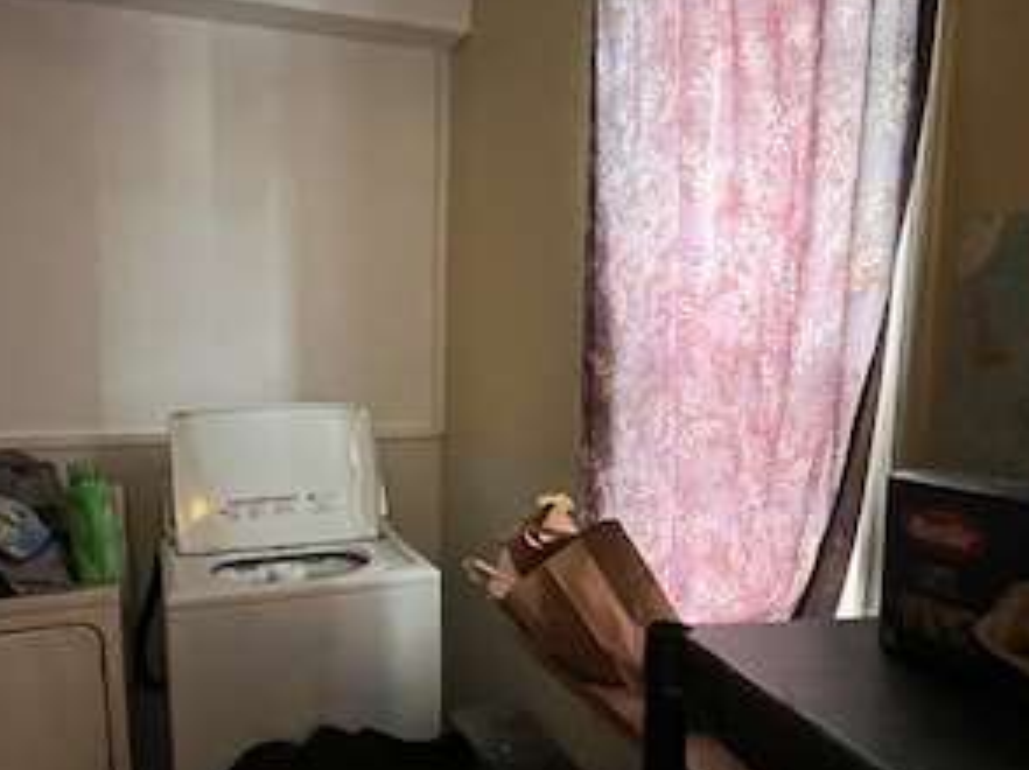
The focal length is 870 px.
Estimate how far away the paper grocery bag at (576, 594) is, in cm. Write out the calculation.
Opposite edges: (540, 557), (638, 686)
Actual size ≈ 25.7 cm
Size in pixels = √((638 - 540)² + (686 - 557)²) = 162 px
Distance = focal length · actual size / size in pixels = 870 · 25.7 / 162 = 138.0 cm
